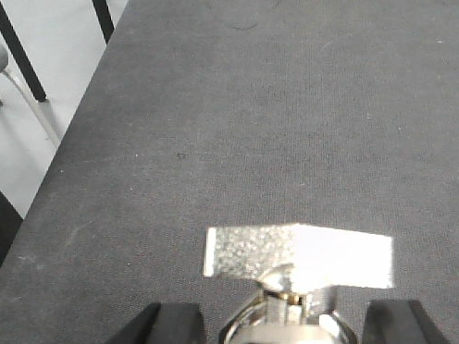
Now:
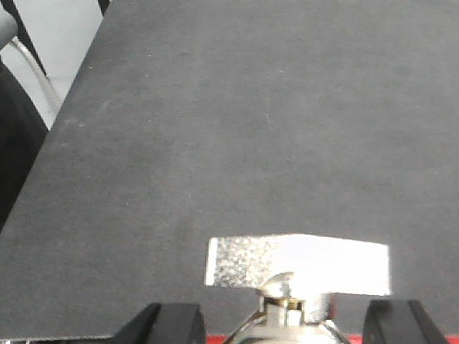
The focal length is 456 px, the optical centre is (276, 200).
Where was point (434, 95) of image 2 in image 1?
[433, 120]
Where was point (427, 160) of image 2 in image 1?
[427, 193]
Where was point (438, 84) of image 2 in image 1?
[437, 107]
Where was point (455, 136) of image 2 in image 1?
[457, 166]
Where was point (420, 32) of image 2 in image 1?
[417, 50]
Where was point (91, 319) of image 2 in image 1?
out of view
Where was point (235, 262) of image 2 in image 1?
moved
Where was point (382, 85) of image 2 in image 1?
[378, 109]
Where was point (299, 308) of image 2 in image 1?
moved
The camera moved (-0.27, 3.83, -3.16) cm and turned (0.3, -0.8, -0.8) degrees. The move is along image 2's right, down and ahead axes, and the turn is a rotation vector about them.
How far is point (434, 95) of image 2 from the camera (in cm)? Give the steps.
Match in image 1: (433, 120)
Lens distortion: small
Corrected for the turn = (433, 120) rotated by (-0.3, 0.8, 0.8) degrees = (441, 124)
Shift in y = 124 - 95 = 29 px
Pixels from centre = 124 - 200 = -76 px
Depth = (focal length × move down - pixels from centre × move ahead) / shift = (456 × 3.83 - (-76) × (-3.16)) / 29 = (1746.48 - 240.16) / 29 = 1506.32 / 29 = 51.9 cm
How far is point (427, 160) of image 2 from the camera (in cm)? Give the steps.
Match in image 1: (427, 193)
Lens distortion: small
Corrected for the turn = (427, 193) rotated by (-0.3, 0.8, 0.8) degrees = (434, 198)
Shift in y = 198 - 160 = 38 px
Pixels from centre = 198 - 200 = -2 px
Depth = (focal length × move down - pixels from centre × move ahead) / shift = (456 × 3.83 - (-2) × (-3.16)) / 38 = (1746.48 - 6.32) / 38 = 1740.16 / 38 = 45.8 cm
